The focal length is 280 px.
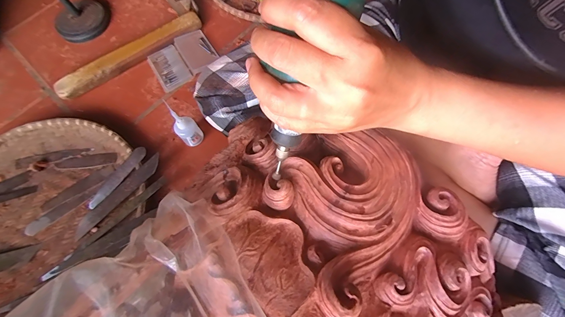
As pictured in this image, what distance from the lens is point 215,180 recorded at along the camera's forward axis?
0.272 metres

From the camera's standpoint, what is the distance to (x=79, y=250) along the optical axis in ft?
1.409

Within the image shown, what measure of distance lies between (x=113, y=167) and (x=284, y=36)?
0.463m

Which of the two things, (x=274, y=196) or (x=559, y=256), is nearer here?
(x=274, y=196)

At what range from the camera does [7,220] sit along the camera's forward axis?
17.82 inches

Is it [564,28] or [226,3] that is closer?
[564,28]

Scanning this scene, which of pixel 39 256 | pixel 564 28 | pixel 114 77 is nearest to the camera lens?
pixel 564 28

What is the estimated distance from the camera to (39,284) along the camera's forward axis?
0.417m

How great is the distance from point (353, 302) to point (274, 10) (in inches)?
7.13

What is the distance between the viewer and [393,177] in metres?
0.240

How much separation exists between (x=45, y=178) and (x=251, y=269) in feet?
1.539

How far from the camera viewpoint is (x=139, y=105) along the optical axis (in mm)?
543

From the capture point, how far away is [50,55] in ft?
1.933

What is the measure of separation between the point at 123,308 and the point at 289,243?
0.123 m

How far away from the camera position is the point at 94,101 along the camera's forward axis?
0.547 meters

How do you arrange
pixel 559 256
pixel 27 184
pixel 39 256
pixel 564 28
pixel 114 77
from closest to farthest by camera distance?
1. pixel 564 28
2. pixel 559 256
3. pixel 39 256
4. pixel 27 184
5. pixel 114 77

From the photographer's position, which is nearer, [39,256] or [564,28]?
[564,28]

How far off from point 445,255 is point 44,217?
57.2cm

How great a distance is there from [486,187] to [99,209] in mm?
586

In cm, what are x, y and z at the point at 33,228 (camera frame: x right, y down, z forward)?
(-40.1, 11.4, 44.6)

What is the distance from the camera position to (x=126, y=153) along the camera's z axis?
1.616 ft

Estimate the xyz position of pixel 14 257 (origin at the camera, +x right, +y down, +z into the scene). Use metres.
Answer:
(-0.410, 0.152, 0.424)

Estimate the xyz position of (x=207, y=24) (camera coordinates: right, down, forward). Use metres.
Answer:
(-0.162, -0.291, 0.600)
